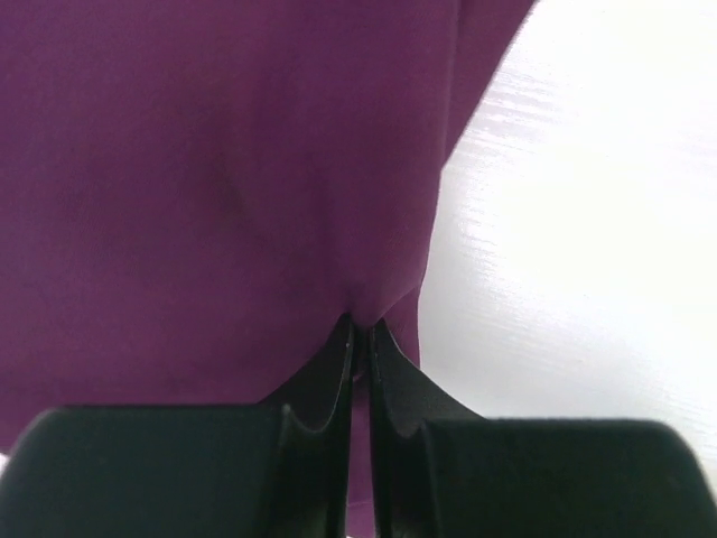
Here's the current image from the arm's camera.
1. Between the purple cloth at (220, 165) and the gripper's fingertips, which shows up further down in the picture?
The gripper's fingertips are further down in the picture.
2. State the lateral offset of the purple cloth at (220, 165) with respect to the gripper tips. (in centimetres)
Maybe 4.7 centimetres left.
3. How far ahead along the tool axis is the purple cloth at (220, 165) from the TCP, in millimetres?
About 38 millimetres along the axis.
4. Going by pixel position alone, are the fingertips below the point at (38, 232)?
Yes.
